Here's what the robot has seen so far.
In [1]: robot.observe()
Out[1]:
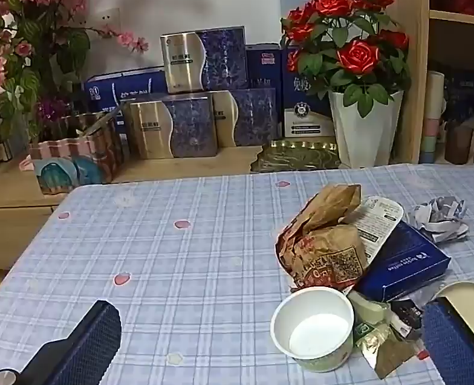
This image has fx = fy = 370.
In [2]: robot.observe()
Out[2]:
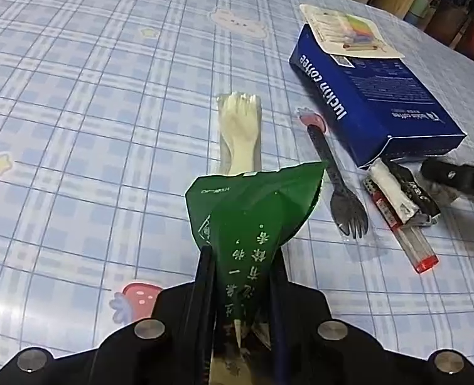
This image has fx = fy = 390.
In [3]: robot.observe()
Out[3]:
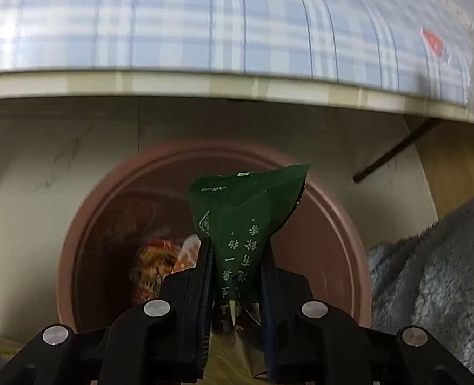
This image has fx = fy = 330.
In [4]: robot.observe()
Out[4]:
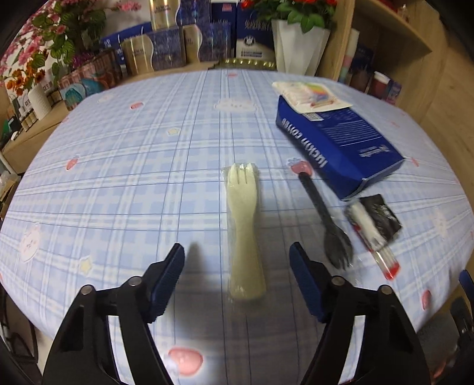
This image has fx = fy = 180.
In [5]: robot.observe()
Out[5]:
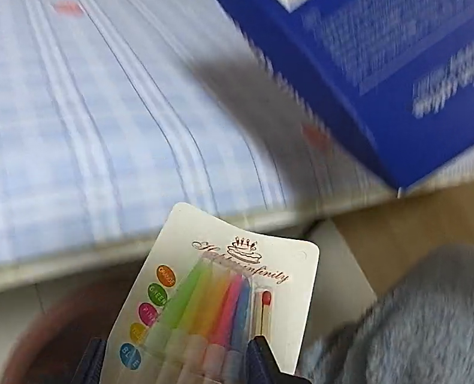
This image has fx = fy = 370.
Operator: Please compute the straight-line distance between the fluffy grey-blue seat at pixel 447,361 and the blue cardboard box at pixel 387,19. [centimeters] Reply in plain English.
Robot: Somewhere around 26.6cm.
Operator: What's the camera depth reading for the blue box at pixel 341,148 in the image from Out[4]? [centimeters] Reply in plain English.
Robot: Its depth is about 14.9cm.
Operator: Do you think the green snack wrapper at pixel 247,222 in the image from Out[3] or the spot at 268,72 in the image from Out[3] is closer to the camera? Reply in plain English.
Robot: Closer: the green snack wrapper at pixel 247,222 in the image from Out[3]
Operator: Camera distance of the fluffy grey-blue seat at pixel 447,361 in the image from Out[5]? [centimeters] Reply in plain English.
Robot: I'd say 25.4cm.
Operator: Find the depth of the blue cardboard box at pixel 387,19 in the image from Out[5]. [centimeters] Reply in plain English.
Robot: Around 14.2cm.
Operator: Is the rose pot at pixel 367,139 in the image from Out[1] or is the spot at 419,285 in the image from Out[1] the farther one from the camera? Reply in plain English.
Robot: The rose pot at pixel 367,139 in the image from Out[1] is further.
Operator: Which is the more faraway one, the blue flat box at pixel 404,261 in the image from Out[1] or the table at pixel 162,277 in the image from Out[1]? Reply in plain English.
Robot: My answer is the table.
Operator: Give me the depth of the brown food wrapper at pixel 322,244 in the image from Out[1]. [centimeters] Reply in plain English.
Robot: About 42.7cm.
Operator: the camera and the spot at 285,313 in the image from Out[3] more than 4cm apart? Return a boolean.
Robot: true
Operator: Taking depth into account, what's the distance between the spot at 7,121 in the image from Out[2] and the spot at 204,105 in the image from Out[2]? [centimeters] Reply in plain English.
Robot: The distance is about 14.3cm.
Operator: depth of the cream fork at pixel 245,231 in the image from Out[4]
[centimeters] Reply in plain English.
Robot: It's about 12.8cm away.
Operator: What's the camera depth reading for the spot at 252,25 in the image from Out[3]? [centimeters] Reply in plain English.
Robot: Its depth is about 14.0cm.
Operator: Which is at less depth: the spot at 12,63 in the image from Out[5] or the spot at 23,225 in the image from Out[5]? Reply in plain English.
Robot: That's the spot at 23,225 in the image from Out[5].
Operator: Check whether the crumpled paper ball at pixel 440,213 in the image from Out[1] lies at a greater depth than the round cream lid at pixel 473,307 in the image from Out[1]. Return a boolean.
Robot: true
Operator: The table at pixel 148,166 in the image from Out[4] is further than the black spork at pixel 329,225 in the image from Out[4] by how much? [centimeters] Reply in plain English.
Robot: That's about 3.8cm.
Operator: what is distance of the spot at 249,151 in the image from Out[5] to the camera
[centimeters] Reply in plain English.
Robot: Its depth is about 20.6cm.
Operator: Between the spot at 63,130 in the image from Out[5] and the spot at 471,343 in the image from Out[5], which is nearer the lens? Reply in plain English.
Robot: Looks like the spot at 63,130 in the image from Out[5].
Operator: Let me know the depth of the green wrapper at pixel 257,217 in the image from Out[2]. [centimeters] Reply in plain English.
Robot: Roughly 11.6cm from the viewpoint.
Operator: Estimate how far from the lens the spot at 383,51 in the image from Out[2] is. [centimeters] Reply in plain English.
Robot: 36.2cm from the camera.
